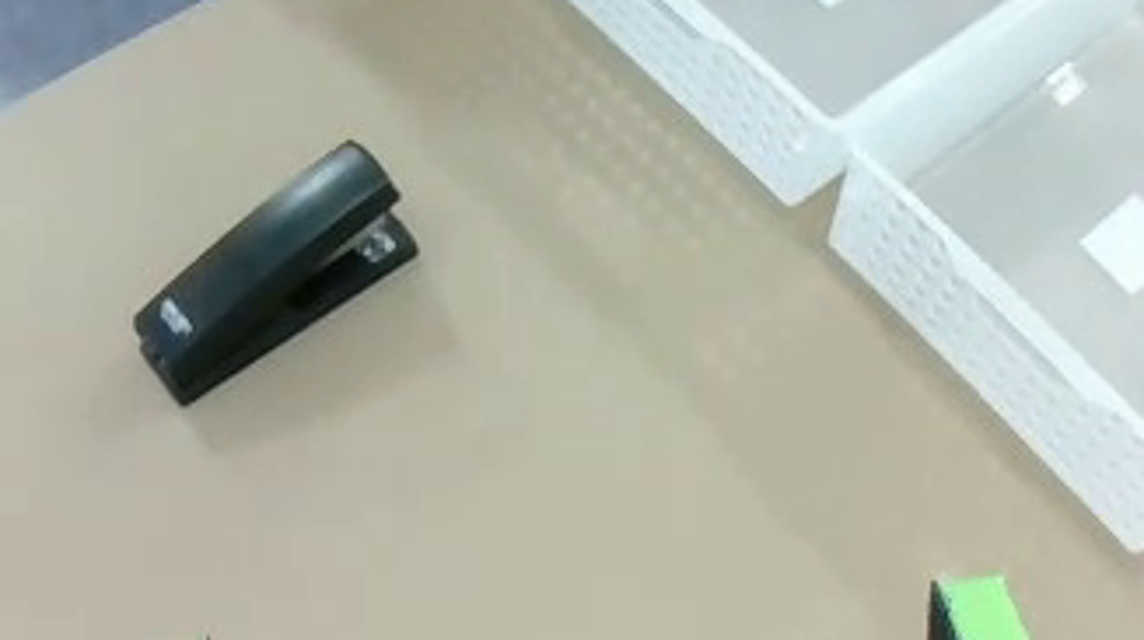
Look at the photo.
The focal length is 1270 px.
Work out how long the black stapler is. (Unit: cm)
11.4 cm
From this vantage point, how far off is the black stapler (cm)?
47.8 cm
